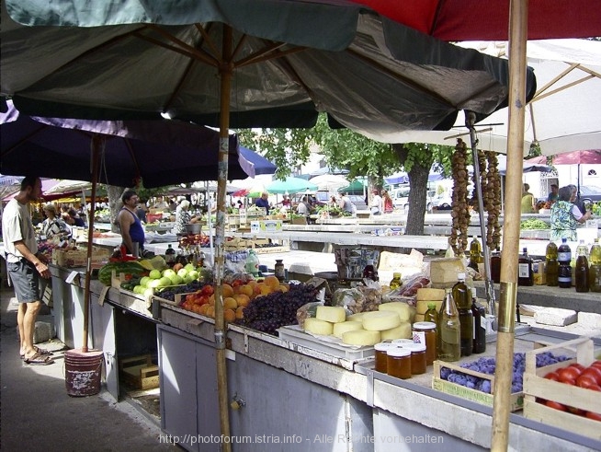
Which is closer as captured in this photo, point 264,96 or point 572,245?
point 264,96

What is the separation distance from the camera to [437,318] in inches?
108

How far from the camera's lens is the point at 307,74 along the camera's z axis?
4.37 m

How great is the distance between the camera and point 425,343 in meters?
2.63

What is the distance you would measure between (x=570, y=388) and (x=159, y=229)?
18439mm

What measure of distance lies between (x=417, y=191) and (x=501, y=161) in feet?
27.2

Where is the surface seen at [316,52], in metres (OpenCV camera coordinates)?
(0.12, -1.25, 3.93)

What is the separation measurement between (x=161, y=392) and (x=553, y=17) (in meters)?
3.92

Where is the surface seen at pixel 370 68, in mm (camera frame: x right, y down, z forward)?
(513, -1146, 3990)

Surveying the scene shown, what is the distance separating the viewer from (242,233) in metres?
15.2

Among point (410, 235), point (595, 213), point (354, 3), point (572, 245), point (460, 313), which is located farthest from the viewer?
point (595, 213)

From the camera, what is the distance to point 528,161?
20594 millimetres

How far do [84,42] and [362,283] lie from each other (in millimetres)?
2455

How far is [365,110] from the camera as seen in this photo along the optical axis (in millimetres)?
4582

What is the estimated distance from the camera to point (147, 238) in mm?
15094

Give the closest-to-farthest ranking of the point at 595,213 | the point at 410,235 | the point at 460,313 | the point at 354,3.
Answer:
the point at 354,3 < the point at 460,313 < the point at 410,235 < the point at 595,213

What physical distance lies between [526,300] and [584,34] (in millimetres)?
2293

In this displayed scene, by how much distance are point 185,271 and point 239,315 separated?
1.75m

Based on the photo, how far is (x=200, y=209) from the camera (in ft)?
90.3

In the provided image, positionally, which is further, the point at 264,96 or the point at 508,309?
the point at 264,96

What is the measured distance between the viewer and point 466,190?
18.9 feet

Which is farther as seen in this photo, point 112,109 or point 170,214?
point 170,214

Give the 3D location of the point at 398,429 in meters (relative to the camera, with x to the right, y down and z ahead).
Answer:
(0.43, 0.90, 2.43)
